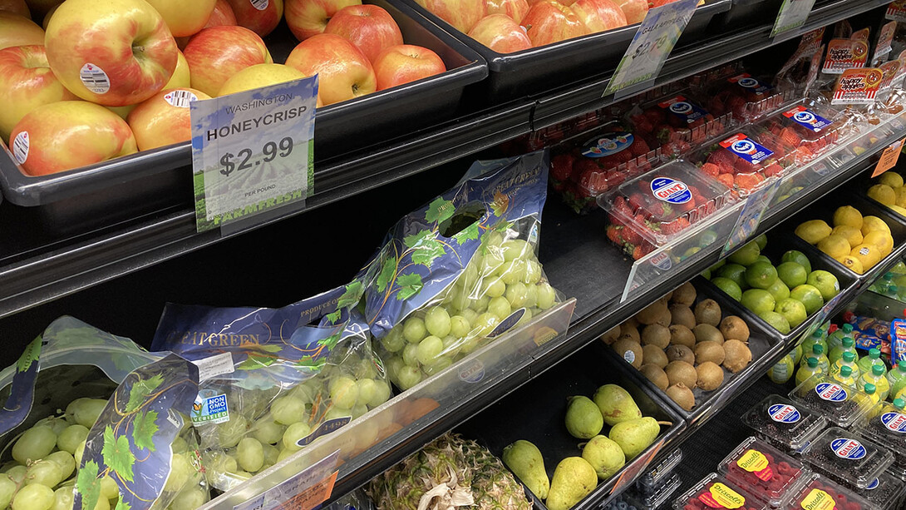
- Which one is less deep in the scene, the clear plastic grape bag located at 273,377 or the plastic clamshell container located at 663,203?
= clear plastic grape bag
- The white price sign located at 253,152 closer than 1 m to the lens? Write 1 for yes and 0 for no.
= 1
- Tell me if the bunch of green grape located at 291,416 is farther away than the yellow and red apple located at 69,137. Write 1 for yes and 0 for no.
= 1
- quick q: the point at 0,9 farther from cam than the green pear located at 527,467? Write 1 for yes and 0 for no.
= 0
- Answer this for the image: the point at 322,348 closer to the camera than the point at 5,252? Write 1 for yes and 0 for no.
= 0
- In this picture, how far from the camera is the point at 479,393 (metres)?
= 0.933
- What's the 3D distance the white price sign located at 253,152 to the plastic clamshell container located at 663,203 (metres)?
= 0.681
